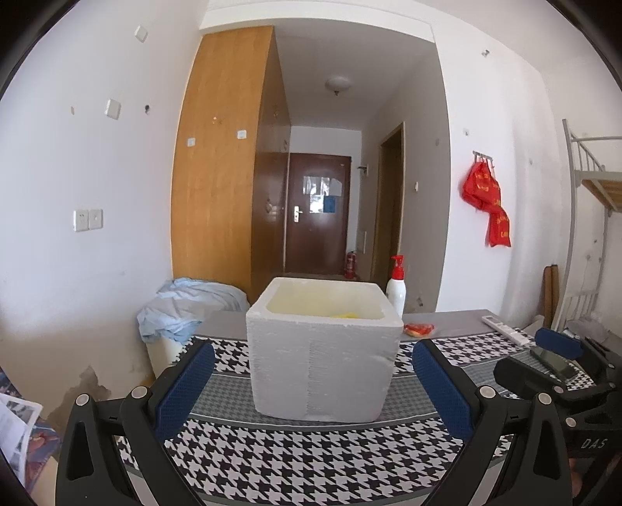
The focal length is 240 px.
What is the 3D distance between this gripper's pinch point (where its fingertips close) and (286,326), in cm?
12.8

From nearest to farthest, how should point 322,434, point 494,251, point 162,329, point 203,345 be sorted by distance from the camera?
point 203,345 < point 322,434 < point 162,329 < point 494,251

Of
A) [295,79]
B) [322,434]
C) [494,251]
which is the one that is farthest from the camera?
[295,79]

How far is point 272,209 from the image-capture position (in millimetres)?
2388

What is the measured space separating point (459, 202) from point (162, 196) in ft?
6.375

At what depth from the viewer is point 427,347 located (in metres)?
0.097

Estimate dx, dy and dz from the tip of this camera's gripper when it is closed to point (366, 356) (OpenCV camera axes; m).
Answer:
(0.062, 0.063, 0.127)

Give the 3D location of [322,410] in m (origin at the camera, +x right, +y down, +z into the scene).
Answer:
(0.012, 0.185, 0.281)

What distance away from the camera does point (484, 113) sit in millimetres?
1171

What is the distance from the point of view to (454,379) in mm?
73

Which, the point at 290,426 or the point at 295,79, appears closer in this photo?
the point at 290,426

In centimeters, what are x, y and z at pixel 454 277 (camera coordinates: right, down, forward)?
(97.8, 4.3, 145.3)

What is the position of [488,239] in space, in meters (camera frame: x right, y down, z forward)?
(1.267, -0.227, 1.375)

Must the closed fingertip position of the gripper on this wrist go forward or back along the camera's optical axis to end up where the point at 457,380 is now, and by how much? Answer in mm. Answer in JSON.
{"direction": "back", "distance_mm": 59}

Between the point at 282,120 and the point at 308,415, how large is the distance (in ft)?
9.334

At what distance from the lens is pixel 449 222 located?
4.489ft

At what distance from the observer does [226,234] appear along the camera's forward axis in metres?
1.451

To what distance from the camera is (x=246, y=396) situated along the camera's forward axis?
0.331m

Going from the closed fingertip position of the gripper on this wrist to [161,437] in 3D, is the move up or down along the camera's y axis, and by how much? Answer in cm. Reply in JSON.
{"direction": "down", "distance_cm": 2.1}

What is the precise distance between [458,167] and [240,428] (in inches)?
68.47

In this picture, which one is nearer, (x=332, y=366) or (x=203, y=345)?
(x=203, y=345)

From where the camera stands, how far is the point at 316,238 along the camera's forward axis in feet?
13.096

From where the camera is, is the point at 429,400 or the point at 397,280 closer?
the point at 429,400

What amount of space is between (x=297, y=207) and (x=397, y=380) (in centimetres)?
371.9

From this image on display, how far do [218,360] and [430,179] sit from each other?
5.937 feet

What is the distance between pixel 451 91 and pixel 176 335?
7.670 feet

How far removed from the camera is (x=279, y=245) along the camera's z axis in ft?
10.444
